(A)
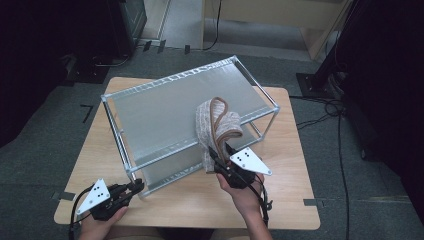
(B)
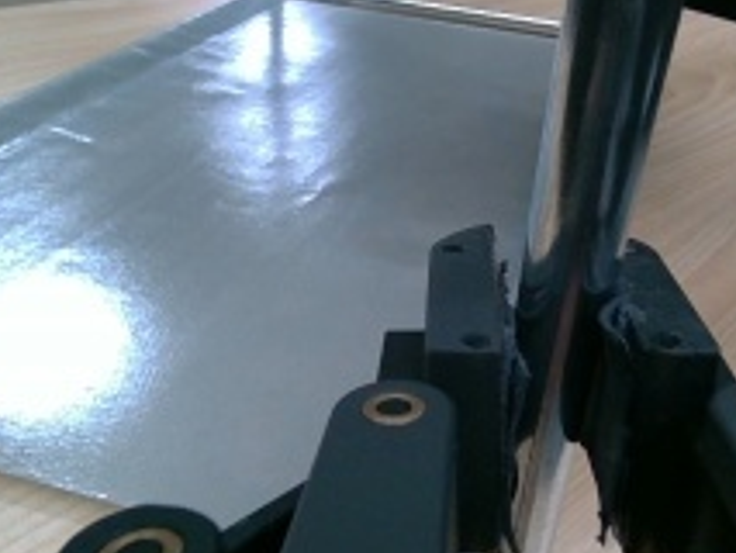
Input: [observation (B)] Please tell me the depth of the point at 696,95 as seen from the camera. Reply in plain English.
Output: Roughly 43.0 cm from the viewpoint.
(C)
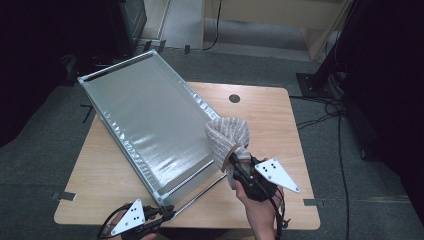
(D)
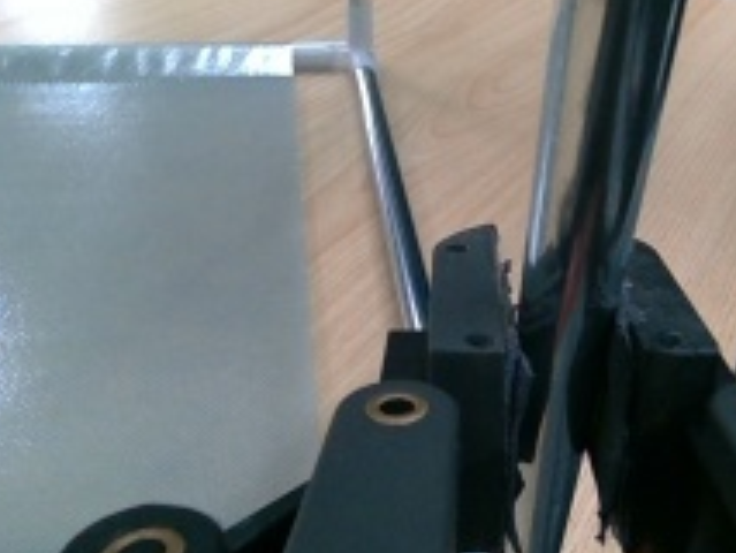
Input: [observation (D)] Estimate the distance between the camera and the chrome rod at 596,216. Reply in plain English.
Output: 7.5 cm.
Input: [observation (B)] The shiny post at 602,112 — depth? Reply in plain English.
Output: That's 7.4 cm.
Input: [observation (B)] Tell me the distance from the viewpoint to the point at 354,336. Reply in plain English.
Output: Its depth is about 23.8 cm.
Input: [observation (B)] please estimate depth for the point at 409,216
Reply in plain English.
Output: Maybe 30.0 cm.
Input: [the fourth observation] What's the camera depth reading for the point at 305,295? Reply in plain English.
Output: 21.4 cm, roughly.
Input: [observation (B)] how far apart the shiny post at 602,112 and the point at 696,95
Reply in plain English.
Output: Just about 40.6 cm.
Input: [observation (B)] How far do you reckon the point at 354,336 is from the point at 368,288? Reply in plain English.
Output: roughly 2.6 cm
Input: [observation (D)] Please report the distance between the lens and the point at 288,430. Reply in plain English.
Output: Close to 17.7 cm.
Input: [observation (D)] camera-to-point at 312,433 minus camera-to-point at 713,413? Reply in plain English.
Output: Around 10.6 cm deeper.
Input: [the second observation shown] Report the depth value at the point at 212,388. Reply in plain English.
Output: It's about 21.8 cm away.
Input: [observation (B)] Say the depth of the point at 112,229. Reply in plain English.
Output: I'd estimate 28.7 cm.
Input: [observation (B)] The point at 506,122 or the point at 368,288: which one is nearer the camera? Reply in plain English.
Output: Going with the point at 368,288.
